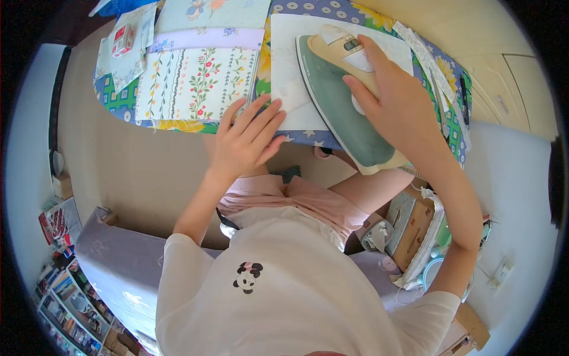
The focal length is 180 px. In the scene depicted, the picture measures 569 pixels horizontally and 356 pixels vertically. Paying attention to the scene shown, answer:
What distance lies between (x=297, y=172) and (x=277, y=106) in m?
0.50

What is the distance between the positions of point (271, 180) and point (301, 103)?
12.18 inches

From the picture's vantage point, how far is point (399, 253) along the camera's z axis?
2.415 ft

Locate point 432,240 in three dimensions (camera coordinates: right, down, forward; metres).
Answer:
(0.588, 0.231, 0.514)

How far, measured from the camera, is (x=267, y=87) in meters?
0.25

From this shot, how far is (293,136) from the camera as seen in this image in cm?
27.4

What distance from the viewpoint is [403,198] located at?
0.77 meters

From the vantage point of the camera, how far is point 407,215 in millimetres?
733

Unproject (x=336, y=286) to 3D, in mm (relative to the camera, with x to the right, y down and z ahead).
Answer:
(72, 144, 217)

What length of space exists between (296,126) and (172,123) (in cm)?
19.9

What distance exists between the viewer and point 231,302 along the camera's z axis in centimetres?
18.8

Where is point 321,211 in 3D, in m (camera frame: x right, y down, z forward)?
(0.099, 0.079, 0.473)

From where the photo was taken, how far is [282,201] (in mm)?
477

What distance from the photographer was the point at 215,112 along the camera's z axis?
0.24 m

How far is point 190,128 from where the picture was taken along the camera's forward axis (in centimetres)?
25.0
